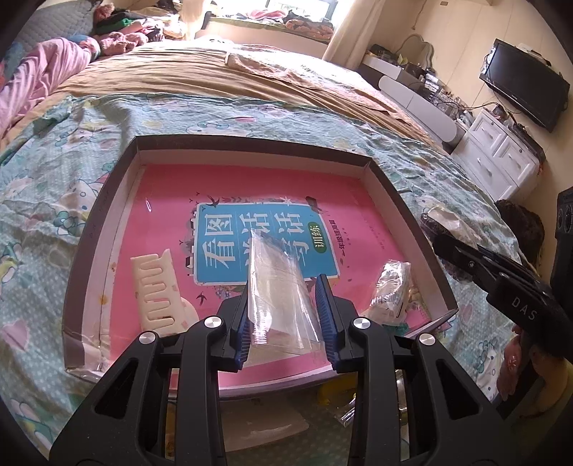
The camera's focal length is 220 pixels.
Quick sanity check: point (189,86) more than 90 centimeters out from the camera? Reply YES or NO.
NO

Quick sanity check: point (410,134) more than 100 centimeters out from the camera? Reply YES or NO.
NO

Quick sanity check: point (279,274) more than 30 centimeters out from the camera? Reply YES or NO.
NO

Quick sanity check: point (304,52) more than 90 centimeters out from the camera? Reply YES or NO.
YES

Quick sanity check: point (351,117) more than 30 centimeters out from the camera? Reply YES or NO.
YES

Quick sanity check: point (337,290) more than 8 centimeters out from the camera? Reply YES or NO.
YES

